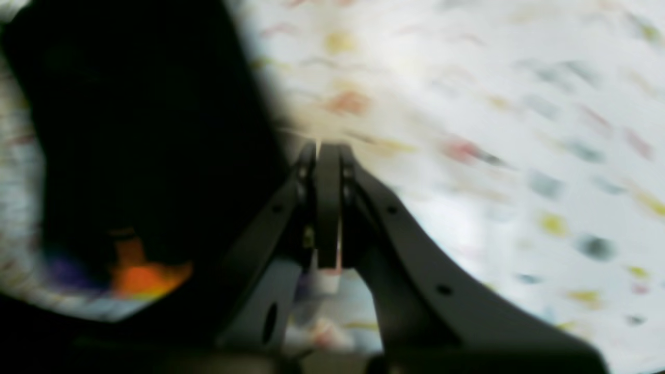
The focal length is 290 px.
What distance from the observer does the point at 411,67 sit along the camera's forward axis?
161 mm

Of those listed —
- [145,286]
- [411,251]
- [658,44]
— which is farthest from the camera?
[145,286]

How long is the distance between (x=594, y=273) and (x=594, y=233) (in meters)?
0.02

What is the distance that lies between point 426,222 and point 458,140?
0.170ft

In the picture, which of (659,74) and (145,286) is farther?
(145,286)

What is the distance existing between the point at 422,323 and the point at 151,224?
22.9 centimetres

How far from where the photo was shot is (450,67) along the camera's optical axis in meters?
0.16

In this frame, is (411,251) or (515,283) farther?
(515,283)

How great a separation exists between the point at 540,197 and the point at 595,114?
4.9 centimetres

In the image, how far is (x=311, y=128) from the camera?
0.596 ft

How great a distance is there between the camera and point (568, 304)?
6.43 inches

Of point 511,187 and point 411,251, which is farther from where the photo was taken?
point 511,187

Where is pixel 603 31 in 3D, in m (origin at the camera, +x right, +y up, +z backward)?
(0.133, 0.076, -0.137)

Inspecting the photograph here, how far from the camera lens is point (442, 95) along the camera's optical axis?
160mm

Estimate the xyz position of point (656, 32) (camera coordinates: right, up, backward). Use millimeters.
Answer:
(155, 74, -132)

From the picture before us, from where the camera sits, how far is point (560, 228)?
0.16m

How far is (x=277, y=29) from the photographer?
174mm

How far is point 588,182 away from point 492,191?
0.05m

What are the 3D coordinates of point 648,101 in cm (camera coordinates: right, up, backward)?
(15.7, 4.3, -13.8)

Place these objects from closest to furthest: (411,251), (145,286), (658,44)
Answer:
(411,251)
(658,44)
(145,286)

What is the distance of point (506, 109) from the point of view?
154 mm

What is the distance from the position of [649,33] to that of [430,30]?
102mm

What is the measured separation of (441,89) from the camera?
15.9 centimetres
